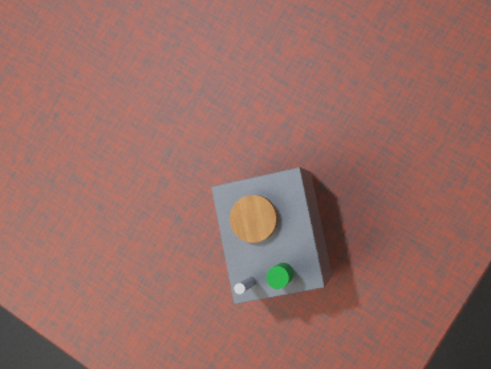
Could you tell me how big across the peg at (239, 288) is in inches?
0.3
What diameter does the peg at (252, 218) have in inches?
1.3
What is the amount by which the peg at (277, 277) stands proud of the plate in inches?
0.9
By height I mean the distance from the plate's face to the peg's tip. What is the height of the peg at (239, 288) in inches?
1.3
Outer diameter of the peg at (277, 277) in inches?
0.6
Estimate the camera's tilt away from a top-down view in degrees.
14
